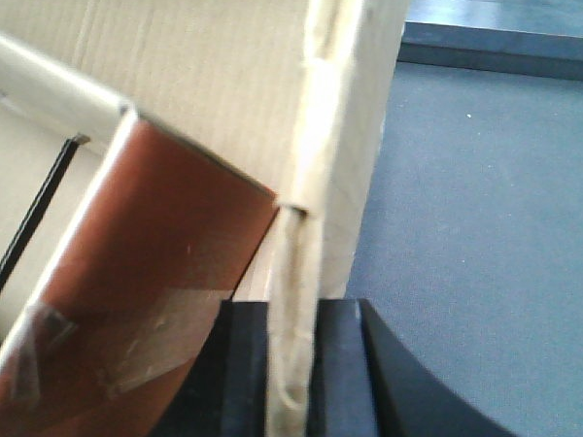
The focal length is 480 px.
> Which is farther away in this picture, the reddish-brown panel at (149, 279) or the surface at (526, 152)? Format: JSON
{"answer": "surface at (526, 152)"}
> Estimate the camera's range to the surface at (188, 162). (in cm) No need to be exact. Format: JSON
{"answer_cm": 13}
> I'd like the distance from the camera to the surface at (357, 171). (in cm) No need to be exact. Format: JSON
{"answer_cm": 13}
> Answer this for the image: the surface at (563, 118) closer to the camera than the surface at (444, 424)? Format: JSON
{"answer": false}
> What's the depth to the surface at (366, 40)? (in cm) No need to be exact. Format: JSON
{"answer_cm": 10}
